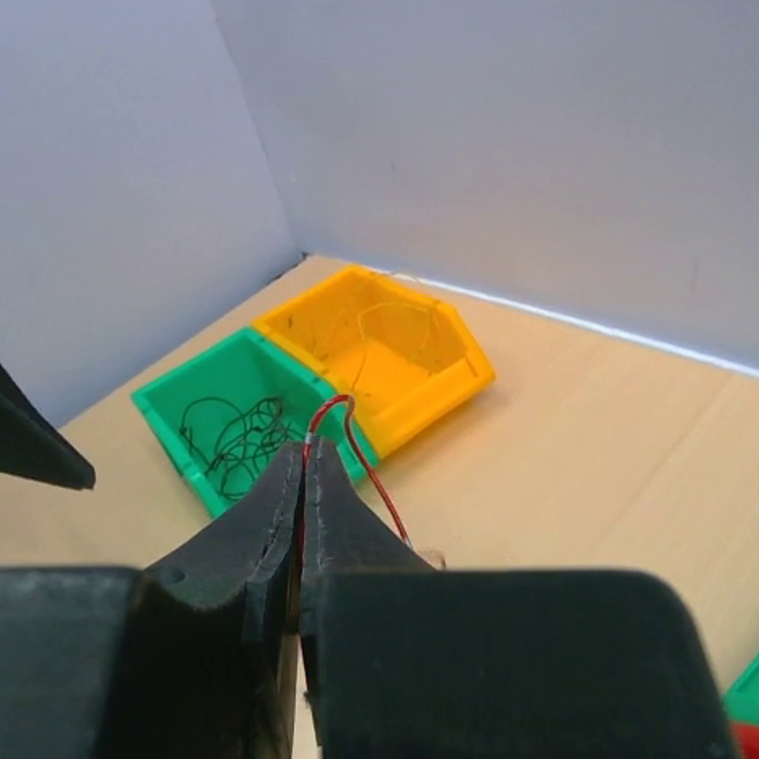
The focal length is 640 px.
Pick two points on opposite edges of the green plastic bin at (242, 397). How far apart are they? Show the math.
True size ≈ 12.2 cm
Edge pixels: (171, 457), (296, 361)
Size in the image = √((296 − 171)² + (457 − 361)²) = 158 px
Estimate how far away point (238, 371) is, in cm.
57.2
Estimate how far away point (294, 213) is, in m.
0.833
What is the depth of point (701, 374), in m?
0.484
